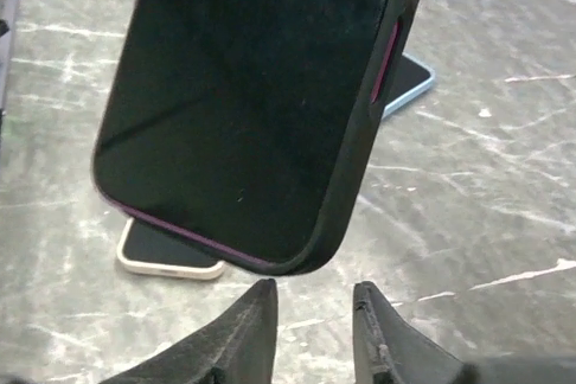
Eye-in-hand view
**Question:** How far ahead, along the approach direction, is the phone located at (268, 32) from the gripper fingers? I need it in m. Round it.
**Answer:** 0.03 m.

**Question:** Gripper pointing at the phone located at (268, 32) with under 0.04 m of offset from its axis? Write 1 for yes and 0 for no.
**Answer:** 0

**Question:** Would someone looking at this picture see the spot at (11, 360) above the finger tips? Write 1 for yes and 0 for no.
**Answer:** 0.

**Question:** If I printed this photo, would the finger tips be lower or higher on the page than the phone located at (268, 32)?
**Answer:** Lower.

